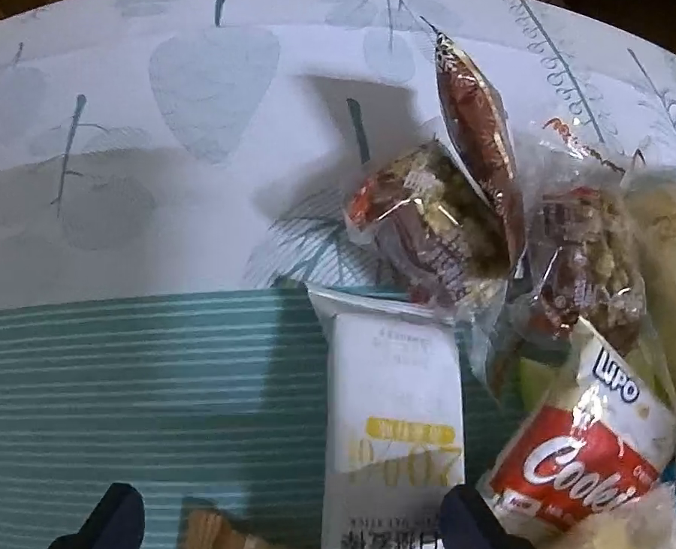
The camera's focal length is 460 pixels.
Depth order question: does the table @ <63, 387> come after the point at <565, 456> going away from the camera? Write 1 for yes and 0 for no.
1
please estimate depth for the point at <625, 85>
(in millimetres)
217
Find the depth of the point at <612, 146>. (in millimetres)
193
